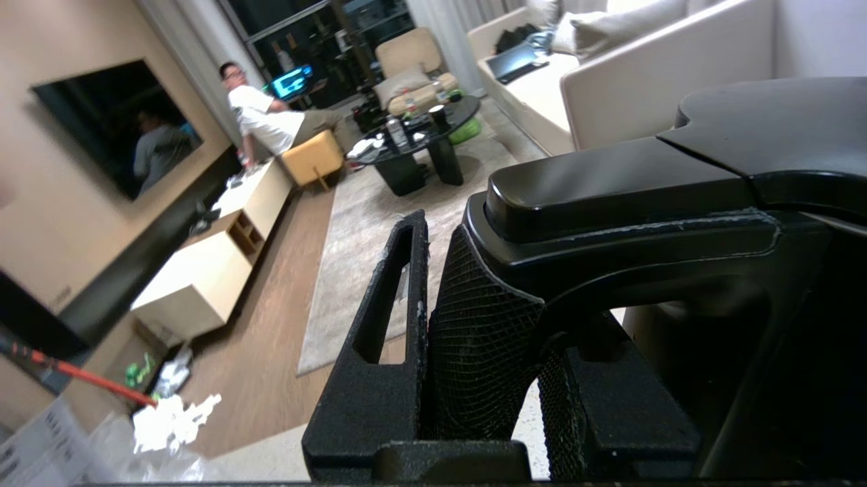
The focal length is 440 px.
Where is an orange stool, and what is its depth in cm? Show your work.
Position in the image: (311, 156)
Edges: (292, 178), (343, 150)
Size in pixels = sqrt((343 - 292)**2 + (178 - 150)**2) = 58 px
Physical size ~ 46.2 cm
Depth = focal length * physical size / size in pixels = 440 * 46.2 / 58 = 350.5 cm
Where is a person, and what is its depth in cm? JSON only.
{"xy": [260, 118], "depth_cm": 340.8}
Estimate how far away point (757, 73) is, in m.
1.739
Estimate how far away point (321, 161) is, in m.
3.493
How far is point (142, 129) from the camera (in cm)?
279.2
